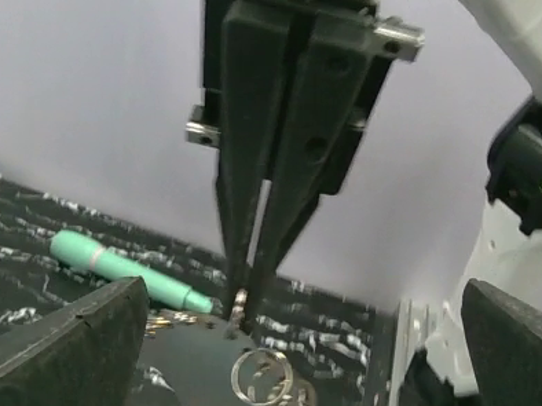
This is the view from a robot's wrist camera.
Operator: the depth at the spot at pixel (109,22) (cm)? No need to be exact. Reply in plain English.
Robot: Looks like 80 cm.
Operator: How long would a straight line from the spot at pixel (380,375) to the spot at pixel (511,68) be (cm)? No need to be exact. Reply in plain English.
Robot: Best guess: 44 cm.
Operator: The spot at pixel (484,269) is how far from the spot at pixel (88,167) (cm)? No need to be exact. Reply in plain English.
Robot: About 68 cm apart.
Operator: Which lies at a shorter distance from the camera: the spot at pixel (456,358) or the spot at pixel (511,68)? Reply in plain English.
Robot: The spot at pixel (456,358) is nearer.
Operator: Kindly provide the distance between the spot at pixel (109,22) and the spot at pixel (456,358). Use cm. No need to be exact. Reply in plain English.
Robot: My estimate is 65 cm.
